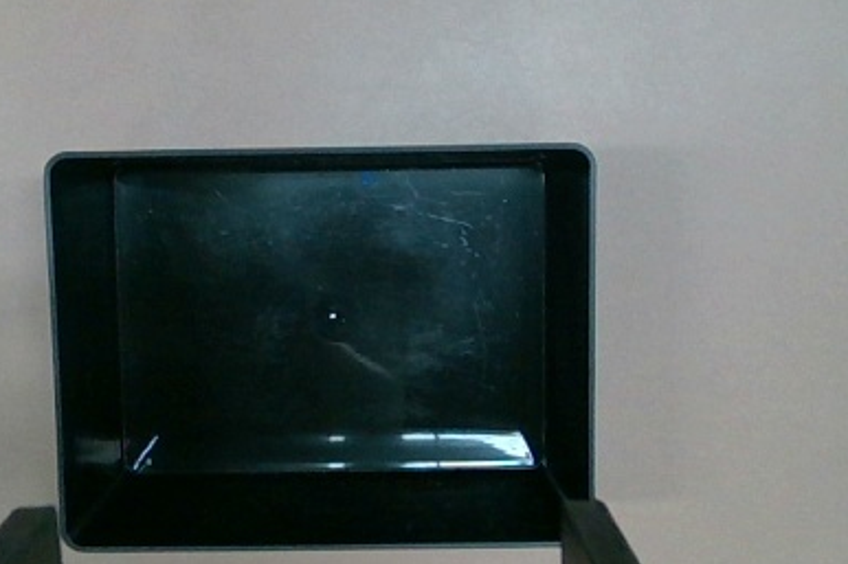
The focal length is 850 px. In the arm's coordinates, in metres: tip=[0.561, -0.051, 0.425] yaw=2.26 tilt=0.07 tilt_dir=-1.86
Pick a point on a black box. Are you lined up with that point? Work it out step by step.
Black box: at (319, 156)
Going straight down, the gripper lands at: (371, 255)
Error right in the picture ≈ -0.033 m
Error up in the picture ≈ 0.070 m
Picture right, in the arm's axes = (cos(yaw), sin(yaw)) = (cos(2.26), sin(2.26)) = (-0.636, 0.772)
Picture up, in the arm's axes = (-sin(yaw), cos(yaw)) = (-0.772, -0.636)
Move = error right · picture right + error up · picture up = -0.033 · (-0.636, 0.772) + 0.070 · (-0.772, -0.636) = (-0.033, -0.070) m
New position = tip + move = (0.561, -0.051) + (-0.033, -0.070) = (0.528, -0.121) m
Length of the move = √((-0.033)² + (-0.070)²) = 0.077 m
Lined up (within 0.02 m)? 0.077 ≥ 0.02, so no
